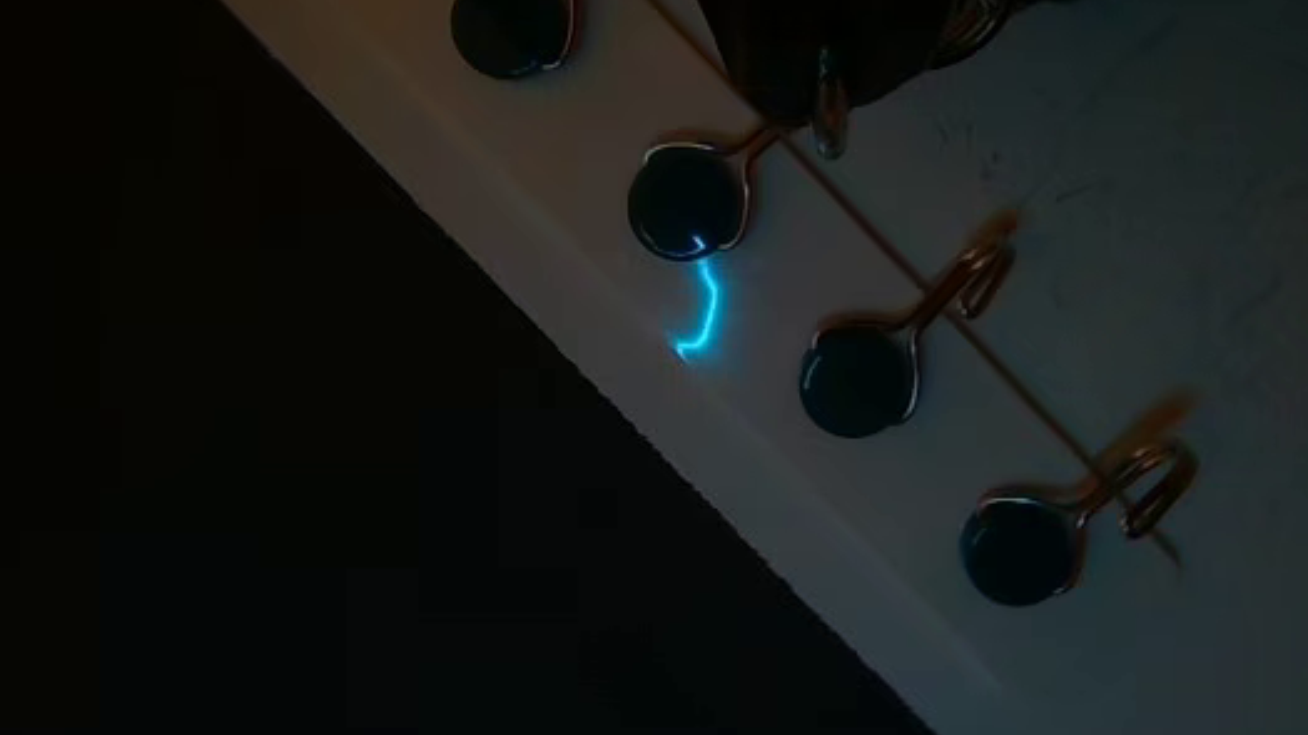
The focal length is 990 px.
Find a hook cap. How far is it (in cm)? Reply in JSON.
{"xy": [683, 200], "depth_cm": 17.4}
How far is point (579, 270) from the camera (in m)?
0.18
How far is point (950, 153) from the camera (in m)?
0.17
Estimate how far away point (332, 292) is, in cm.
19.2
